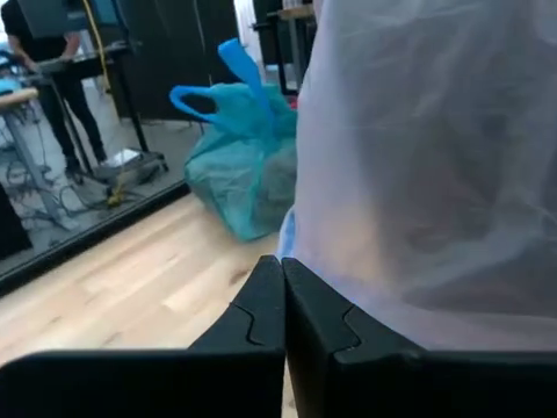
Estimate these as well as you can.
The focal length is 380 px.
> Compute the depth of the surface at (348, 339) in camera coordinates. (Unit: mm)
62
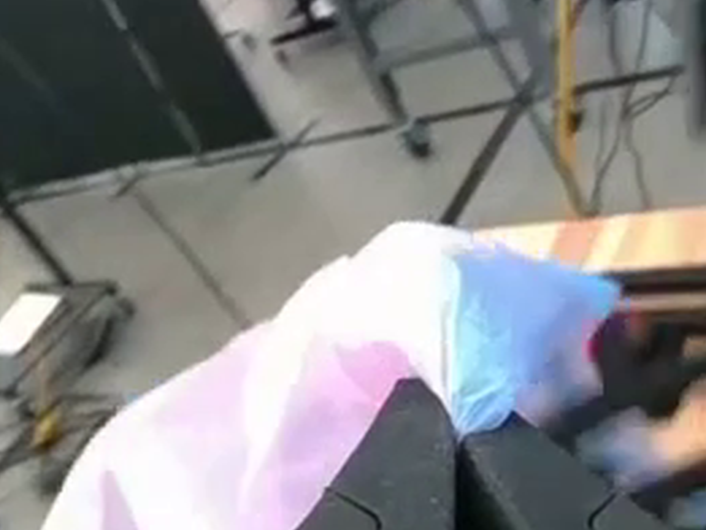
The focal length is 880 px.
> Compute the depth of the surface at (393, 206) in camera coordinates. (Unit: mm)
2989
